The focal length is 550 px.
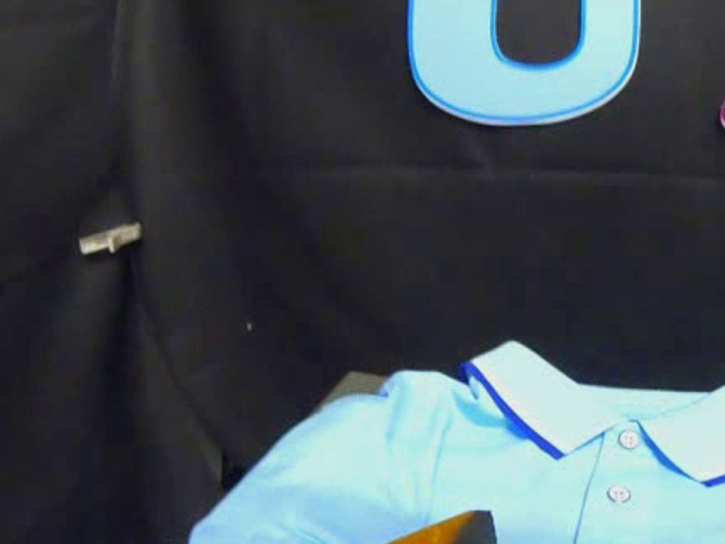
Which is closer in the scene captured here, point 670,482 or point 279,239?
point 670,482

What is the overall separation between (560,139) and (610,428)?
20.15 inches

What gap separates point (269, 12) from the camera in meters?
0.755

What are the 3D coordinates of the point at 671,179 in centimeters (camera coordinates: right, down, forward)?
(37.0, -13.7, 59.6)

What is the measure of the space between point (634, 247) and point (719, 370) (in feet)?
0.824

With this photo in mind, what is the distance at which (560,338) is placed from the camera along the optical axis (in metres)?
0.750

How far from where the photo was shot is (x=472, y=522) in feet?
0.451

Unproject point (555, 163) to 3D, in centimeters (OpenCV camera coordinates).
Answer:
(23.6, -16.1, 66.1)

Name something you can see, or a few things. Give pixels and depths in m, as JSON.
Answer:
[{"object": "cloth wall", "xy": [621, 237], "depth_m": 0.655}]

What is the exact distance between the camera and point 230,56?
2.683ft

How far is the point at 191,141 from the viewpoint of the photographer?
0.889m

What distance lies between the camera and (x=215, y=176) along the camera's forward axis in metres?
0.919

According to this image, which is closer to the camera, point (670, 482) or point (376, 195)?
point (670, 482)

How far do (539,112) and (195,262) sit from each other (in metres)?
0.650

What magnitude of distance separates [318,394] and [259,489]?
793 millimetres

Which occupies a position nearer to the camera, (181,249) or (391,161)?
(391,161)

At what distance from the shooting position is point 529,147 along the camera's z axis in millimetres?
668

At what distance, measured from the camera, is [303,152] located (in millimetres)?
826
